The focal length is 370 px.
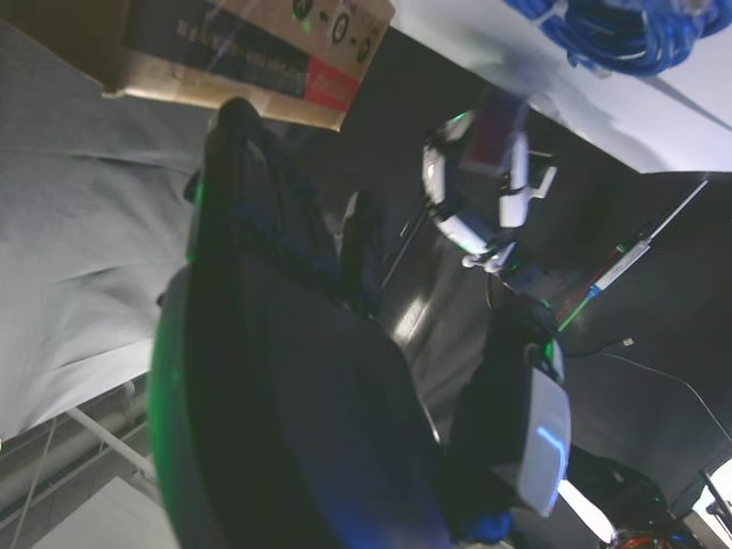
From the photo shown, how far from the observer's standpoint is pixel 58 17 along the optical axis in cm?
15.0

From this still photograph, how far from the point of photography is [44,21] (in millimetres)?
151

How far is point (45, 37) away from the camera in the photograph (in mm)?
153
